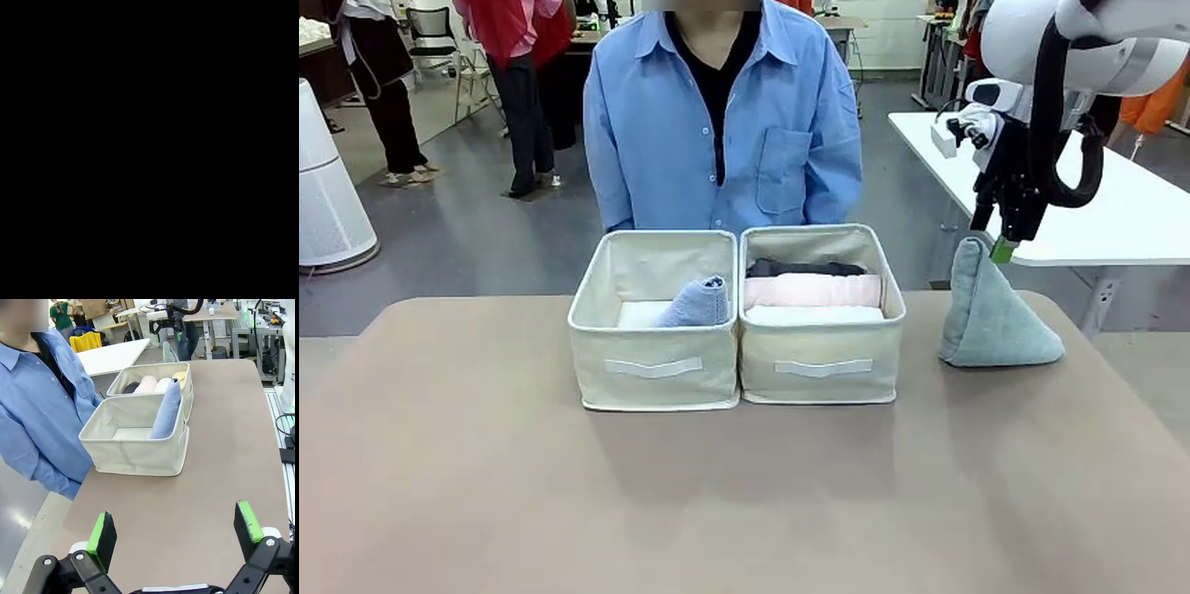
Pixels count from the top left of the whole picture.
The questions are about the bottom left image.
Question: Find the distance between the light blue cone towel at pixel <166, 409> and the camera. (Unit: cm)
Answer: ~63.0 cm

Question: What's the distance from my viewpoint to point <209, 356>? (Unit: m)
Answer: ~2.392 m

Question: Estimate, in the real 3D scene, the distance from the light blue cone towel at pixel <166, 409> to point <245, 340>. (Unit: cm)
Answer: ~280.4 cm

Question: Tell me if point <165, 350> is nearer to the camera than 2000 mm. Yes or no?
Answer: yes

